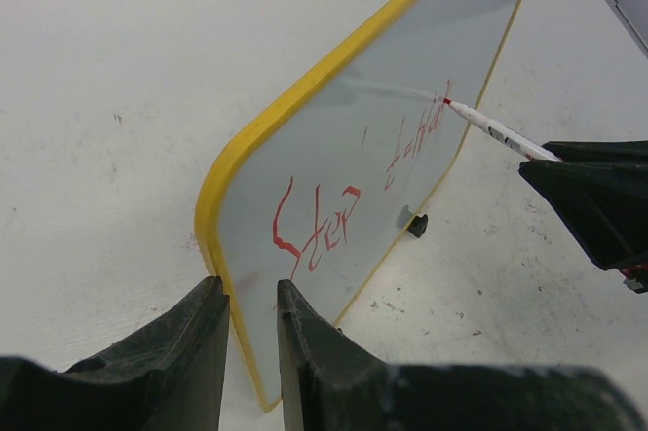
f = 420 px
how much to nudge the hand left or right for the marker at (491, 125)
1. 15.7 cm right
2. 15.7 cm left
Answer: 1. 15.7 cm right
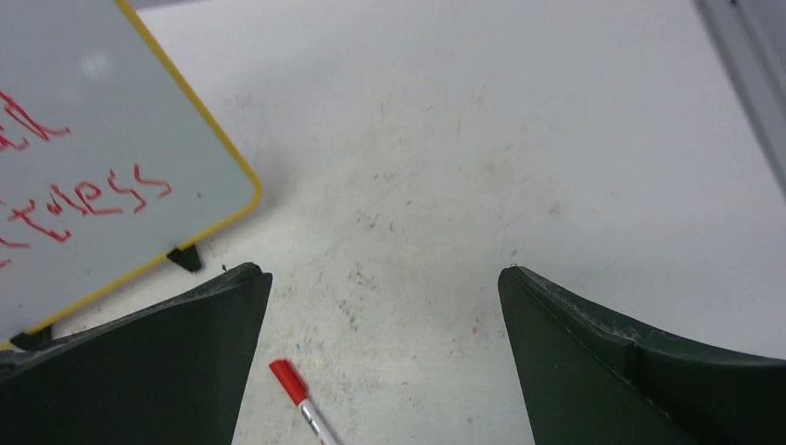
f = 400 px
how much to nudge the hand left or right for the marker at (301, 395)
1. 6.9 cm right
2. 6.9 cm left
Answer: 2. 6.9 cm left
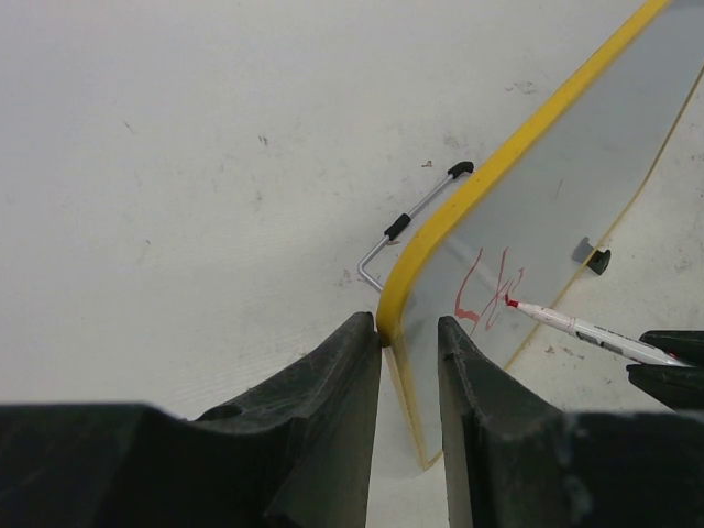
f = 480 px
how much to nudge the hand left or right for the marker at (585, 328)
1. 8.9 cm right
2. 8.9 cm left
Answer: 1. 8.9 cm right
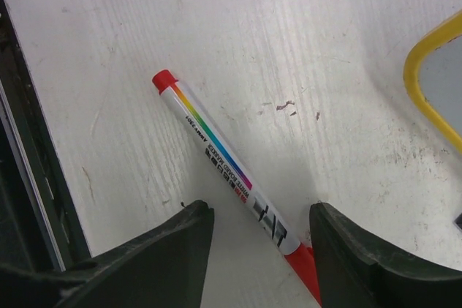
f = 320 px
how much to nudge the hand left or right for the marker at (229, 169)
(Unit: cm)
Answer: 1.4 cm left
